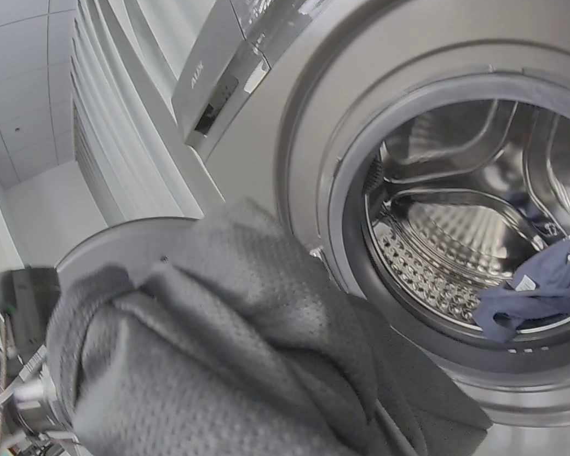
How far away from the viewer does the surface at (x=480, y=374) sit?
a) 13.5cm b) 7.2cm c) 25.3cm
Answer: c)
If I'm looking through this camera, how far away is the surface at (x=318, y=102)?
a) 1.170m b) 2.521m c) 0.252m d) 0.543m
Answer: c)
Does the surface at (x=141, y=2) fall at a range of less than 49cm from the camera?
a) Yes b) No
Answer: b)
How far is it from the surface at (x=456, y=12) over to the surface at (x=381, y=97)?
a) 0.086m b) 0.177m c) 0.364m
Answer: a)
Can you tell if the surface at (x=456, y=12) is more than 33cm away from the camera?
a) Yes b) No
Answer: b)
